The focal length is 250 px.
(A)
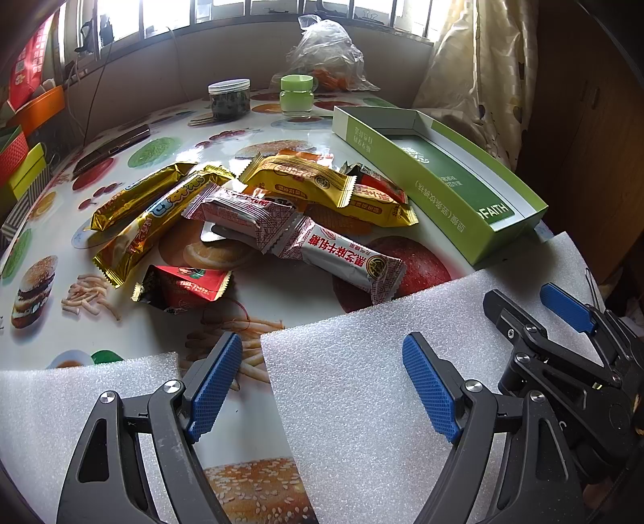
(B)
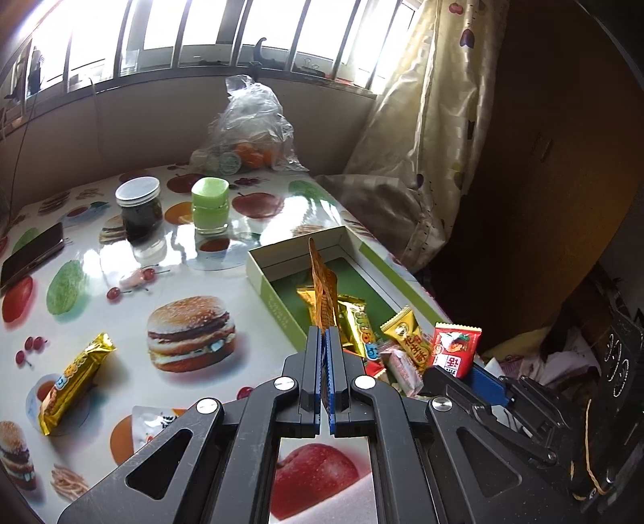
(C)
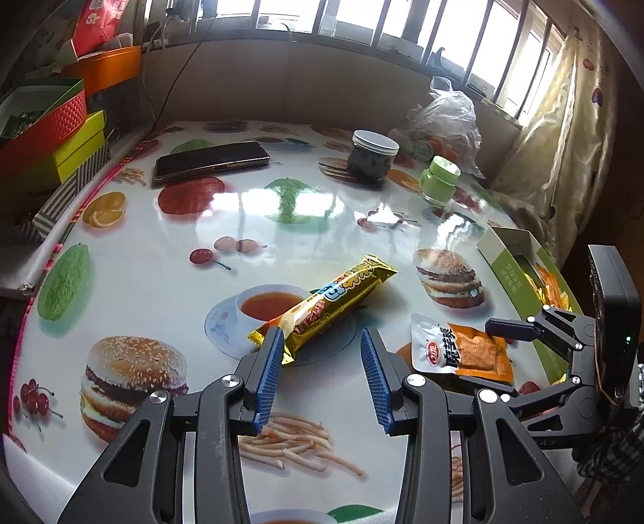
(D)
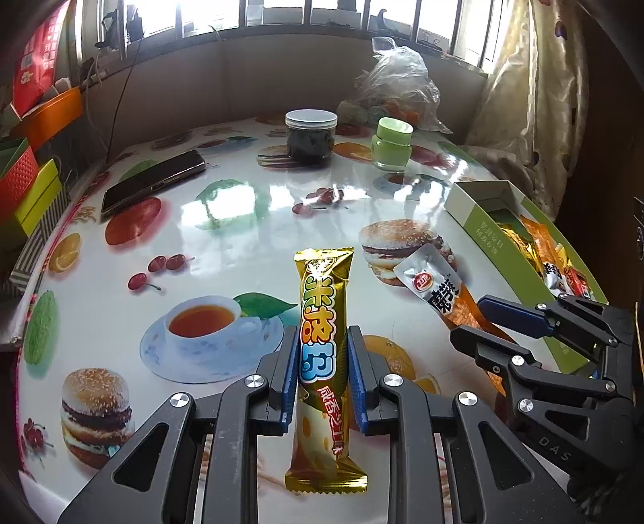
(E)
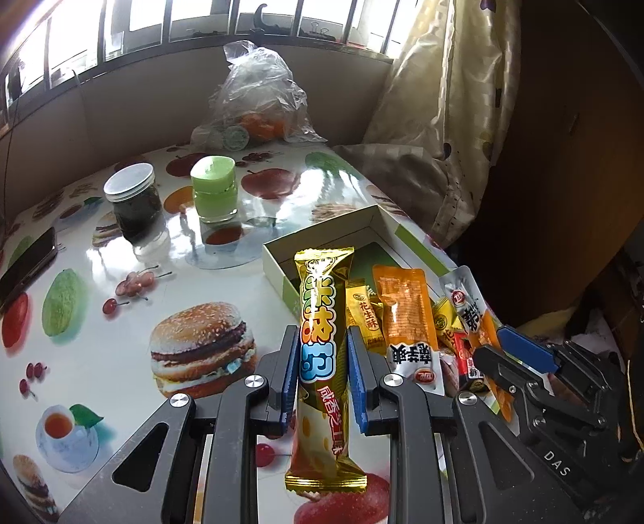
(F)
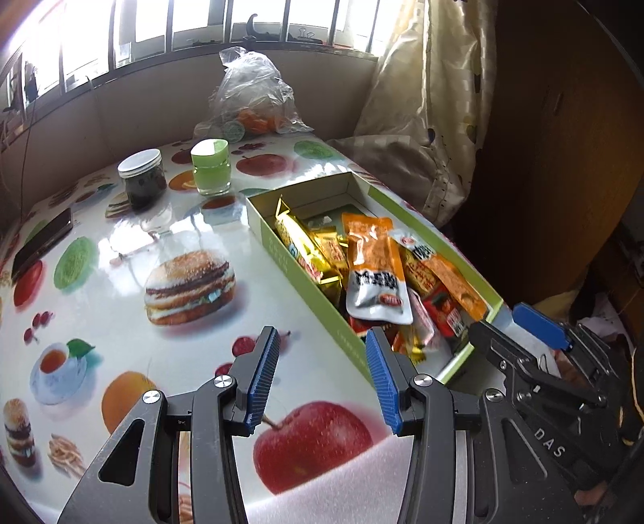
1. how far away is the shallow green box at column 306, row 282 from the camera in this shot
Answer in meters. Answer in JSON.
{"estimate_m": 0.193}
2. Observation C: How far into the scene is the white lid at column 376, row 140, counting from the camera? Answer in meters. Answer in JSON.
{"estimate_m": 0.315}
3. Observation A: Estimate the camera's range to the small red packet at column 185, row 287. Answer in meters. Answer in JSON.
{"estimate_m": 0.115}
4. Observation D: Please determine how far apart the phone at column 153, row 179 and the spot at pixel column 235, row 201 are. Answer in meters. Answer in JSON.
{"estimate_m": 0.144}
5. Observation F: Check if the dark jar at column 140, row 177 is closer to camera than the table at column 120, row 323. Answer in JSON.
{"estimate": false}
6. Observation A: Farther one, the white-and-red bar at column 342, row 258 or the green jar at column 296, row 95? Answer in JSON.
{"estimate": "green jar"}
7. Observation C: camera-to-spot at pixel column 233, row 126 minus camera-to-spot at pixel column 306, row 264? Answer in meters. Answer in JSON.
{"estimate_m": 0.198}
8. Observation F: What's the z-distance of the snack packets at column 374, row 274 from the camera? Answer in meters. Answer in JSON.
{"estimate_m": 0.198}
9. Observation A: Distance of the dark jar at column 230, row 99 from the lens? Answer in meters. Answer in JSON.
{"estimate_m": 0.306}
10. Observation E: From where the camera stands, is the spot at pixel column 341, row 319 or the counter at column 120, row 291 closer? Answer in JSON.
{"estimate": "spot at pixel column 341, row 319"}
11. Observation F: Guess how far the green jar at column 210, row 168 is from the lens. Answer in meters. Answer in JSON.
{"estimate_m": 0.275}
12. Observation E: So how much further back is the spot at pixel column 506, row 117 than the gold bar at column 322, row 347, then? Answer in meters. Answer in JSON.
{"estimate_m": 0.285}
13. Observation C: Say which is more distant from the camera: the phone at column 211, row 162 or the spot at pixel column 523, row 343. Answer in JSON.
{"estimate": "phone at column 211, row 162"}
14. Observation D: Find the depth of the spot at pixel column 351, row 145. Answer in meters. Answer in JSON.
{"estimate_m": 0.358}
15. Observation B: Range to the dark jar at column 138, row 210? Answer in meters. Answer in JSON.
{"estimate_m": 0.263}
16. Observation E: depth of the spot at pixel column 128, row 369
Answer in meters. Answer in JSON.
{"estimate_m": 0.150}
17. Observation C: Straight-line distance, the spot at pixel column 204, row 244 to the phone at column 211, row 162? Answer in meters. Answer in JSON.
{"estimate_m": 0.150}
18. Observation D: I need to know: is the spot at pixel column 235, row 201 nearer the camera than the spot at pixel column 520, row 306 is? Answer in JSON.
{"estimate": false}
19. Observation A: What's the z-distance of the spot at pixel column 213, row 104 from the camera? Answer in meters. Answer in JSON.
{"estimate_m": 0.310}
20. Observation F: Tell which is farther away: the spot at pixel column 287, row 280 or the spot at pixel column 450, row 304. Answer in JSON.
{"estimate": "spot at pixel column 287, row 280"}
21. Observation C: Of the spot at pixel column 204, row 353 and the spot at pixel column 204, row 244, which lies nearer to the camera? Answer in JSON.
{"estimate": "spot at pixel column 204, row 353"}
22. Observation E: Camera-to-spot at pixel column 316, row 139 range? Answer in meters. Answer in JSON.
{"estimate_m": 0.393}
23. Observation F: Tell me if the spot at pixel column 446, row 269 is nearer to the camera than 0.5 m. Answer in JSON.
{"estimate": true}
